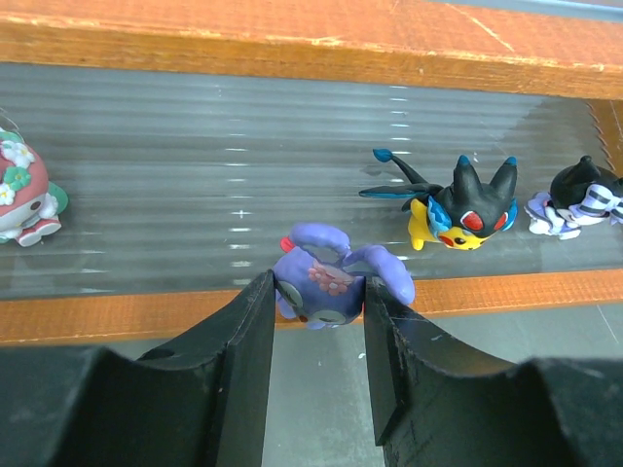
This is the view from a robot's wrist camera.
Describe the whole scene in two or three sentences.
Black gripper fingers reach in from the bottom of the view and pinch a purple toy with a flower on it. Behind it is a grey ridged surface between orange-brown wooden edges. A toy with a pink hood sits at the left, and a yellow character in a black and blue costume and a black and lavender figure are at the right.

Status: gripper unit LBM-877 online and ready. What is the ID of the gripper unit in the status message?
LBM-877

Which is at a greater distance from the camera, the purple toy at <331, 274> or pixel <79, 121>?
Pixel <79, 121>

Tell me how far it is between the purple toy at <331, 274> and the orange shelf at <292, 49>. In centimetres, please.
7.4 cm

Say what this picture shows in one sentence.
A black two-fingered gripper holds a small purple figurine in front of a wood-edged shelf with a few other character figurines on it.

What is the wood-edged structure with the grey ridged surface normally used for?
Holding or displaying things

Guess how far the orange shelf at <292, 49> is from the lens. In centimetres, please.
7.1 cm

